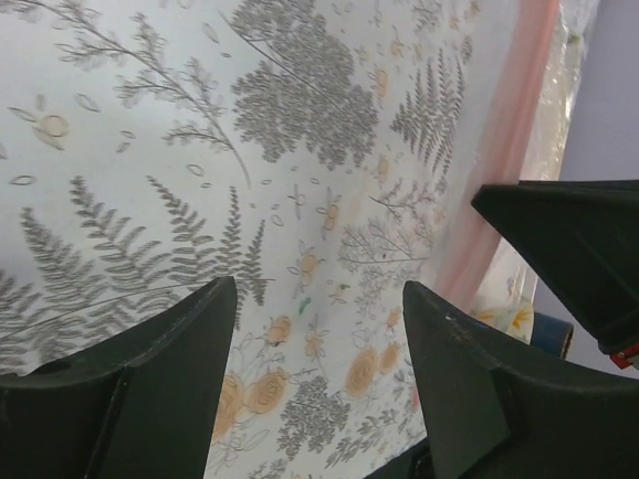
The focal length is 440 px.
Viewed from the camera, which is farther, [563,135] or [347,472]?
[563,135]

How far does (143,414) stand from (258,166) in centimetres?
16.1

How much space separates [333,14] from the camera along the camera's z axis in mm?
240

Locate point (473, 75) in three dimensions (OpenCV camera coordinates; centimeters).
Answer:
(13.9, -14.8, 38.6)

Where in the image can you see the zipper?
[507, 134]

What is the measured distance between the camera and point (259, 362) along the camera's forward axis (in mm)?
254

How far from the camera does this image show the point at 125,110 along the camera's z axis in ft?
0.545

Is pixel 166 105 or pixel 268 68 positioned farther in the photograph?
pixel 268 68

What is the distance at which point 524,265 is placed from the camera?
62.8cm

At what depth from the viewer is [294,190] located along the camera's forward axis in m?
0.246

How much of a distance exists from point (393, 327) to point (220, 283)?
0.855 feet

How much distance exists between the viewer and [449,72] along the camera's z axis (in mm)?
354

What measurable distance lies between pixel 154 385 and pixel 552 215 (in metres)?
0.178

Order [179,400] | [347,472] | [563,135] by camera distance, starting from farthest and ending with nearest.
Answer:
[563,135], [347,472], [179,400]

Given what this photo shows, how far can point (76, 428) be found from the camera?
56mm

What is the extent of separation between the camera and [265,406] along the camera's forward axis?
0.877 ft

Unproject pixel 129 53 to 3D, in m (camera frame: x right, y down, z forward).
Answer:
(-0.072, -0.071, 0.163)

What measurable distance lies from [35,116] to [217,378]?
0.107m
